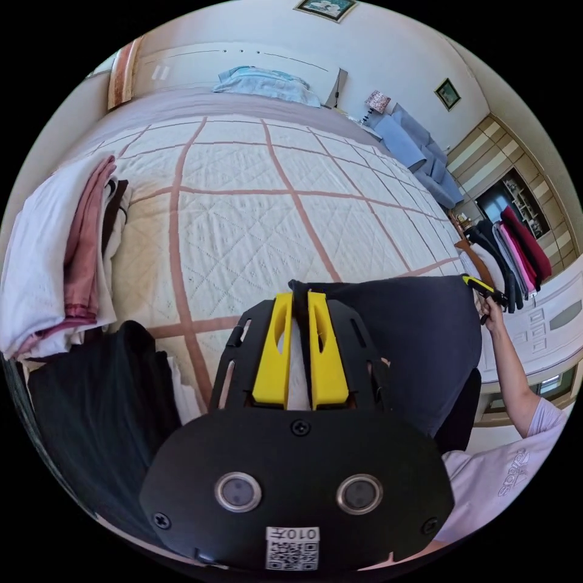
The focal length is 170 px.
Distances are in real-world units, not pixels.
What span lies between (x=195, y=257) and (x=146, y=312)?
0.273 ft

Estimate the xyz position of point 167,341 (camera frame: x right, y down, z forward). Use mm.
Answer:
(-126, 43, 138)

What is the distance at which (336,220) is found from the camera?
0.278m

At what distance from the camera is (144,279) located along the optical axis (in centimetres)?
14.7

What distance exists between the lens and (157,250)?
0.161 m

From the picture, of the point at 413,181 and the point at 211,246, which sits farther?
the point at 413,181

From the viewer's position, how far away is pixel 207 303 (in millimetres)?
165

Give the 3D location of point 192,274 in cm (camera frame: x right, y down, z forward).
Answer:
(-11.4, -2.7, 16.9)

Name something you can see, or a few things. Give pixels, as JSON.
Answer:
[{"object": "black garment", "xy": [103, 413]}, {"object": "black short sleeve shirt", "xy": [419, 346]}]

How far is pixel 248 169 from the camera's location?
26.0cm

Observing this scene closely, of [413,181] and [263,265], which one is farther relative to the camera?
[413,181]

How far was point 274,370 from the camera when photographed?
72mm

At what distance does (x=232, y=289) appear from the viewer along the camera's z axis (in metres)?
0.179

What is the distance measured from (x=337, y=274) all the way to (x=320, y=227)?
0.279 ft

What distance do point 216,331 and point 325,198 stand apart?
0.295 meters

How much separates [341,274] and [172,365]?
9.00 inches

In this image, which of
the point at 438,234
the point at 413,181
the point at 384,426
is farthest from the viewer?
the point at 413,181

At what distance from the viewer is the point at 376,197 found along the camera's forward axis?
379 millimetres
